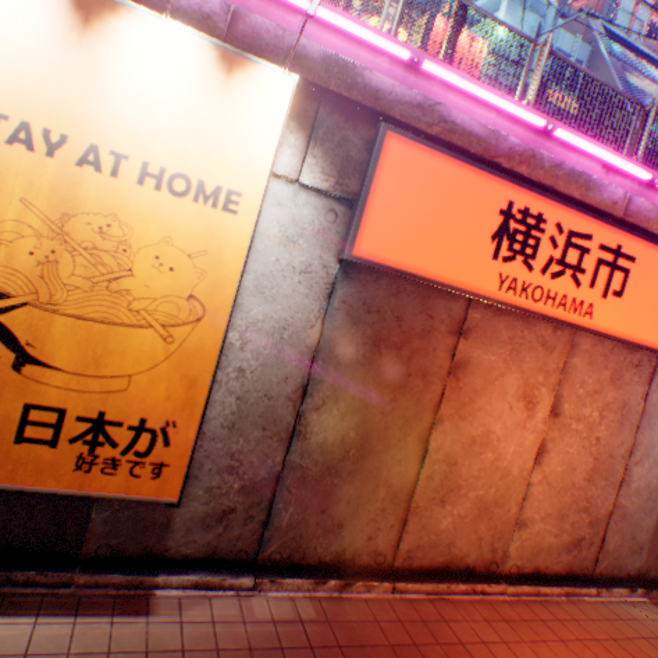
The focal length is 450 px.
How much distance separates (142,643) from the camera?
4.55 metres

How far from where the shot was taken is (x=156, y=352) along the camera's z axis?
13.7 feet

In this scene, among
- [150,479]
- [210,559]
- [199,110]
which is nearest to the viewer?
[199,110]

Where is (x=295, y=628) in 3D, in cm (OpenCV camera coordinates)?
(-40, 333, 537)

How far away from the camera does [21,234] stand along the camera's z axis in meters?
3.55

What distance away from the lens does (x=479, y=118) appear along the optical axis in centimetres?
604

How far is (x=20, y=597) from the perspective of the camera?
457 cm

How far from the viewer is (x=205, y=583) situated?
17.9 ft

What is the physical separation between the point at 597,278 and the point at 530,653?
508cm

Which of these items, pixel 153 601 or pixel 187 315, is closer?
pixel 187 315

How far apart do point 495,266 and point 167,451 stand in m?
4.64

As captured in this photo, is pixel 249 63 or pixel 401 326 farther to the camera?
pixel 401 326

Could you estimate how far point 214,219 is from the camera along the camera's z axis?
4099mm

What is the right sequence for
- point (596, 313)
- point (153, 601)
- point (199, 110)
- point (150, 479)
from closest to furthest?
point (199, 110) → point (150, 479) → point (153, 601) → point (596, 313)

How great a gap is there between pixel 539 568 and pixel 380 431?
13.1 feet

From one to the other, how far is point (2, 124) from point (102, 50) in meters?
1.02

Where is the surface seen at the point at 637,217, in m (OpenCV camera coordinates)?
(4.60, -1.70, 6.77)

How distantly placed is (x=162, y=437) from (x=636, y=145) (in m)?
8.96

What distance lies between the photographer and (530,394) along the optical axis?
6.96 m

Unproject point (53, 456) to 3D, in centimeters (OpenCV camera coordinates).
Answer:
(-250, 114, 404)

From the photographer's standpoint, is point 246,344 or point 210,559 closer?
point 246,344

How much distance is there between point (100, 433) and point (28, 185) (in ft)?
7.49

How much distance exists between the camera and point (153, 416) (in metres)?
4.29
